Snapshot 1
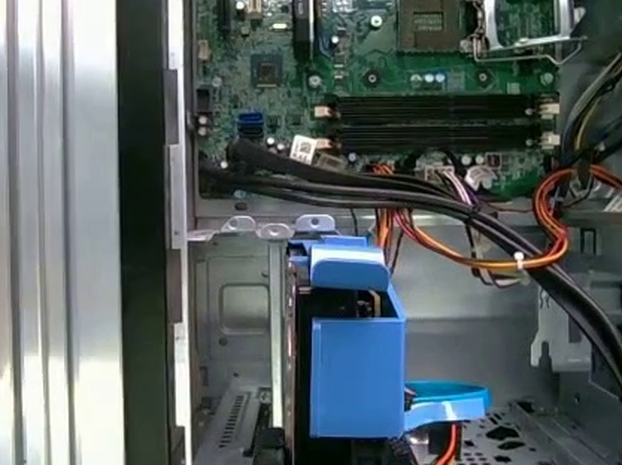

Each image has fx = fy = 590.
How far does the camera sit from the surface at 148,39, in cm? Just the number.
24.1
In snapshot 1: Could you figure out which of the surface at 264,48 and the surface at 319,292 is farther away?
surface at 264,48
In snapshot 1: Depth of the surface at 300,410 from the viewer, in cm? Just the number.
13.0
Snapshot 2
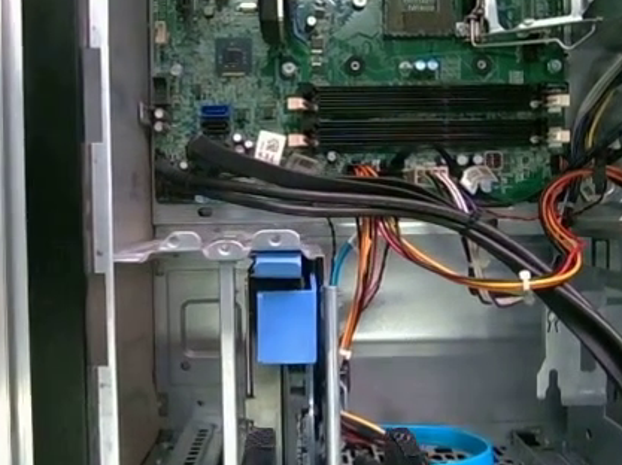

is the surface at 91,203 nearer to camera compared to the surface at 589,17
Yes.
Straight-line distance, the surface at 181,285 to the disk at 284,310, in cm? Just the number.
17.0
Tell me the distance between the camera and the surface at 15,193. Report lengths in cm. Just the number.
36.3
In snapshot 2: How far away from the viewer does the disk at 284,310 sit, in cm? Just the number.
21.1
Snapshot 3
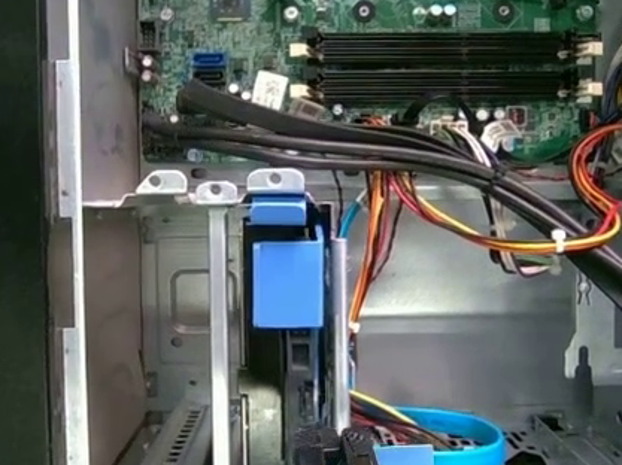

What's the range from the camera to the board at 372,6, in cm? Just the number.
31.1
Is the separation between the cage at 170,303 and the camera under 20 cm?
No.
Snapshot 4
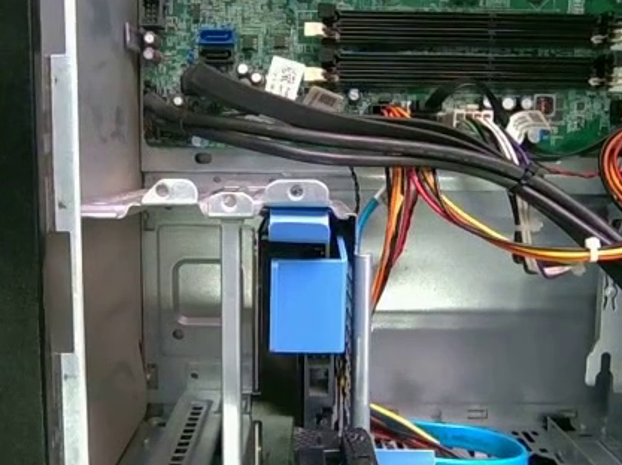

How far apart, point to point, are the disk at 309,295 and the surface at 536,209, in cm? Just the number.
12.5
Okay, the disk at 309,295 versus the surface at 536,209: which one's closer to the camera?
disk at 309,295
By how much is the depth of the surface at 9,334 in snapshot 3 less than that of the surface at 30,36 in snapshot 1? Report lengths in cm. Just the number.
24.9
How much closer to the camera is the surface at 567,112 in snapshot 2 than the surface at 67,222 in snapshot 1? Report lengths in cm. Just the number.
6.0
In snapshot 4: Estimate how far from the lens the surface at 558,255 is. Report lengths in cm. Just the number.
22.2
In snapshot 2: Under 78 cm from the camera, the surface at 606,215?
Yes.
